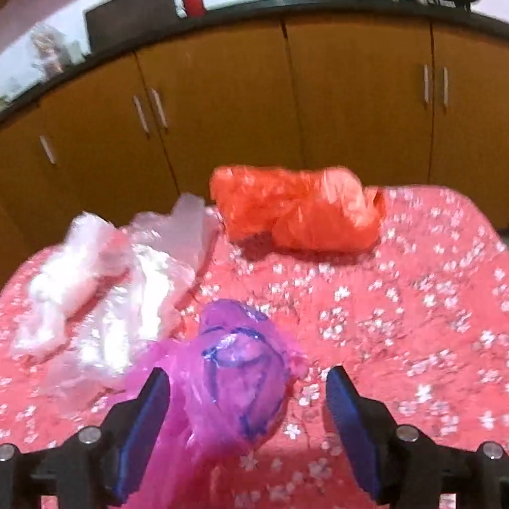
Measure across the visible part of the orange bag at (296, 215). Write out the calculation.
Real span ≈ 5.5 cm
Opposite edges: (296, 249), (298, 171)
Span in the image = √((298 − 296)² + (249 − 171)²) = 78 px
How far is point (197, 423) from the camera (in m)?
0.118
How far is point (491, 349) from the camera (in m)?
0.148
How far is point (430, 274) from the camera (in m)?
0.199
